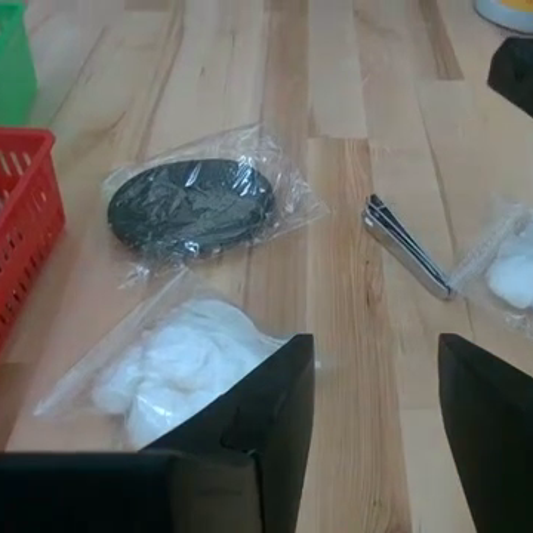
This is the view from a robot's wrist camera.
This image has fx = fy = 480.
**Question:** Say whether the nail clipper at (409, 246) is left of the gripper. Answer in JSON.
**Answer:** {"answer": false}

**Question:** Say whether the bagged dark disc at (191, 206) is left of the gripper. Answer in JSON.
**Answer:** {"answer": true}

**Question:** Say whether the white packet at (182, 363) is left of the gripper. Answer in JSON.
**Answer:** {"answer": true}

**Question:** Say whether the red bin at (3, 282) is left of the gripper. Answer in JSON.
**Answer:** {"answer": true}

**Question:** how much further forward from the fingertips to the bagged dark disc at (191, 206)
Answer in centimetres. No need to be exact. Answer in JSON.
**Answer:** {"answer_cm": 19}

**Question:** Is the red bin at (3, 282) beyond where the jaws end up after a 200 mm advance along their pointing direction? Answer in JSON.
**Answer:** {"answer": false}

